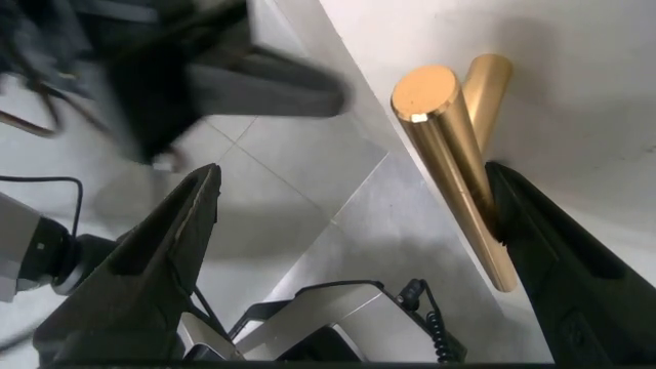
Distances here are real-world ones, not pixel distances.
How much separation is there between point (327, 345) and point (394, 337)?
6.10 inches

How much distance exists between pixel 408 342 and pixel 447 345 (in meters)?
0.08

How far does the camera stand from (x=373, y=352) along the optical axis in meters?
0.75

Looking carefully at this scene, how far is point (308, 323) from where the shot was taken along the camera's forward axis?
797mm

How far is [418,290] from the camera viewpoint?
2.609ft

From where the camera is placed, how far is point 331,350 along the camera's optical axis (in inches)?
30.60

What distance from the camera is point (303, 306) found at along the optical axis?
0.83 m

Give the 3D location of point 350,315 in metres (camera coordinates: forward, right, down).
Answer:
(0.781, 0.052, 0.305)

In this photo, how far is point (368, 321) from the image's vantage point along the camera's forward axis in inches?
30.40

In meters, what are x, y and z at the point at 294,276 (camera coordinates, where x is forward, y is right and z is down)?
(1.304, -0.127, 0.358)

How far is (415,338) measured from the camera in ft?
2.43

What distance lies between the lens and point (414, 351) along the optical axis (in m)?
0.73

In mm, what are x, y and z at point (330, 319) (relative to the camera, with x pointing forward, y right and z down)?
(785, 7, 316)

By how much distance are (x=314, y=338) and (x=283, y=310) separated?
0.11m

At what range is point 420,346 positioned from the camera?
2.409ft
